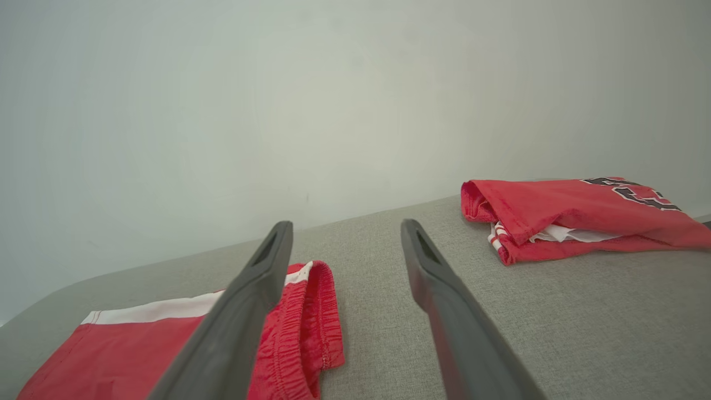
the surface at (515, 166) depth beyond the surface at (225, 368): 54.1 centimetres
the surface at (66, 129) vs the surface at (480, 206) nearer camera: the surface at (480, 206)
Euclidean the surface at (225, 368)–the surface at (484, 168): 64.4 centimetres
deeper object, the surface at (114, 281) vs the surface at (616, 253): the surface at (114, 281)
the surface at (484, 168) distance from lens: 60.2 centimetres
